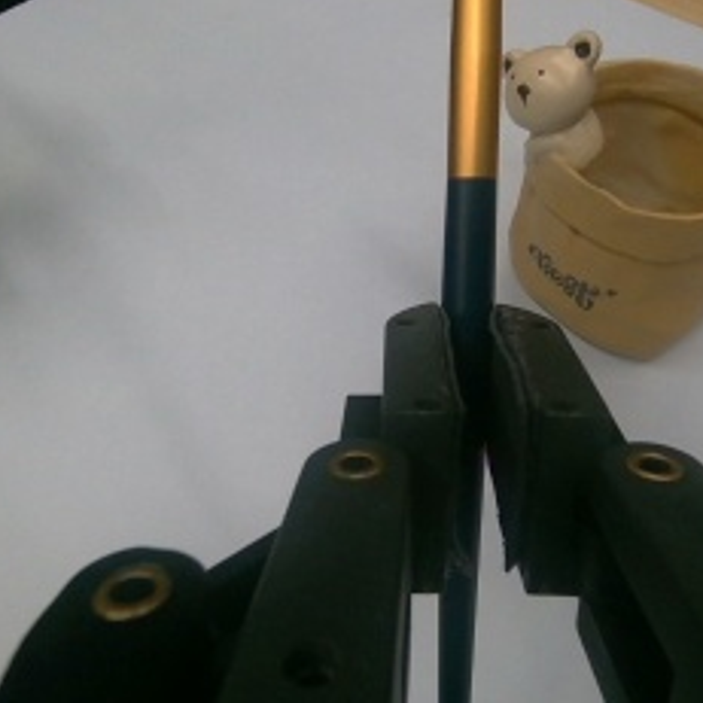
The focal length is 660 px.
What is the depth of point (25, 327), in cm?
29.6
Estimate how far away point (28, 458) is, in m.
0.26
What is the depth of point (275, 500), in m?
0.24
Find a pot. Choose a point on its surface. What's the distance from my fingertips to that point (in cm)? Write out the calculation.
Where the fingertips would meet: pixel (462, 376), depth ~ 11.2 cm
Pot: pixel (652, 229), depth ~ 18.9 cm
Forward = object depth - fingertip depth = 18.9 - 11.2 = 7.7 cm
Right of the fingertips ~ 6.1 cm
Down from the fingertips ~ -3.7 cm
Distance = sqrt(forward**2 + right**2 + down**2) = sqrt(7.7**2 + 6.1**2 + (-3.7)**2) = 10.5 cm
